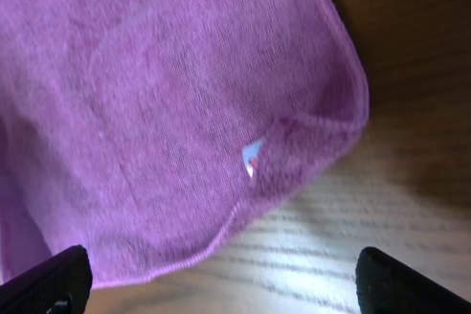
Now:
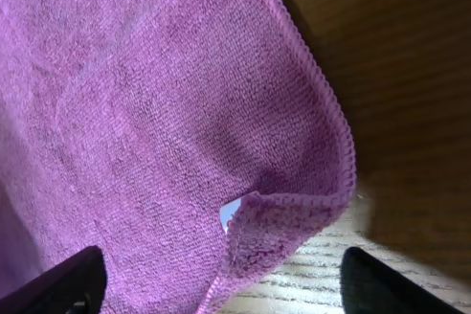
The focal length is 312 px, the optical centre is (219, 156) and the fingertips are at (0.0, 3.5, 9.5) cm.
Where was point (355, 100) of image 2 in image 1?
[372, 53]
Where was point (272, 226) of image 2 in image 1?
[296, 147]
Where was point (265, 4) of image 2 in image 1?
out of view
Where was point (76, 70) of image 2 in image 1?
[113, 23]
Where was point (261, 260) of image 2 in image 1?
[282, 183]
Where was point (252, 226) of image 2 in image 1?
[279, 146]
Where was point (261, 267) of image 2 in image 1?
[282, 190]
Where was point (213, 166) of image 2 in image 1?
[238, 111]
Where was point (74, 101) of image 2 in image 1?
[110, 53]
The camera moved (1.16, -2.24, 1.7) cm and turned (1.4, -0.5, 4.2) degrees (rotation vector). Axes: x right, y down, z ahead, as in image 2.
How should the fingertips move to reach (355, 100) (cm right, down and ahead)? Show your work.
Match in image 1: (372, 53)
Lens distortion: small
Without the rotation = (372, 53) rotated by (-1.4, 0.5, -4.2) degrees = (366, 50)
Shift in y = 50 − 100 = -50 px
Pixels from centre = 50 − 156 = -106 px
Depth = (focal length × move down − pixels from centre × move ahead) ÷ shift = (312 × (-2.24) − (-106) × 1.7) ÷ (-50) = (-698.88 − (-180.2)) ÷ (-50) = -518.68 ÷ (-50) = 10.4 cm
Right of the camera = (x − centre x) × depth ÷ focal length = (355 − 219) × 10.4 ÷ 312 = 4.5 cm
Down from the camera = (y − centre y) × depth ÷ focal length = (100 − 156) × 10.4 ÷ 312 = -1.9 cm
From the fingertips = (right, down, depth) − fingertips = (4.5, -1.9, 10.4) − (0.0, 3.5, 9.5) = (4.5, -5.4, 0.9) cm
Between the fingers? no
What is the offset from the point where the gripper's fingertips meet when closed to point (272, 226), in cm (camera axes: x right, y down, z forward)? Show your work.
Match in image 1: (296, 147)
Lens distortion: small
Without the rotation = (296, 147) rotated by (-1.4, 0.5, -4.2) degrees = (298, 149)
Shift in y = 149 − 226 = -77 px
Pixels from centre = 149 − 156 = -7 px
Depth = (focal length × move down − pixels from centre × move ahead) ÷ shift = (312 × (-2.24) − (-7) × 1.7) ÷ (-77) = (-698.88 − (-11.9)) ÷ (-77) = -686.98 ÷ (-77) = 8.9 cm
Right of the camera = (x − centre x) × depth ÷ focal length = (272 − 219) × 8.9 ÷ 312 = 1.5 cm
Down from the camera = (y − centre y) × depth ÷ focal length = (226 − 156) × 8.9 ÷ 312 = 2.0 cm
From the fingertips = (right, down, depth) − fingertips = (1.5, 2.0, 8.9) − (0.0, 3.5, 9.5) = (1.5, -1.5, -0.6) cm
Between the fingers? maybe
